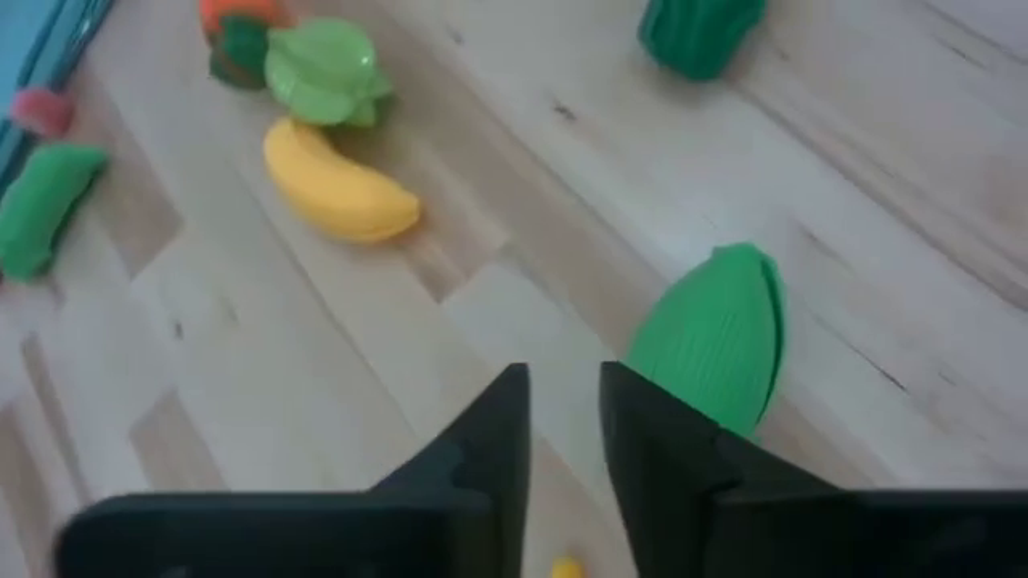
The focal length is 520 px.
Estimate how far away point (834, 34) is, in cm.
21.3
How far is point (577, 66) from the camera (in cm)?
24.4
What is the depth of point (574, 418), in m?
0.211
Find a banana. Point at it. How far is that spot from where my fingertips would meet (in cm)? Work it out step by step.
Where the fingertips would meet: pixel (567, 380), depth ≈ 10.9 cm
Banana: pixel (355, 203), depth ≈ 23.1 cm
Forward = object depth − fingertip depth = 23.1 − 10.9 = 12.2 cm
Right of the fingertips ≈ -8.2 cm
Down from the fingertips ≈ -5.8 cm
Distance = √(forward² + right² + down²) = √(12.2² + (-8.2)² + (-5.8)²) = 15.8 cm
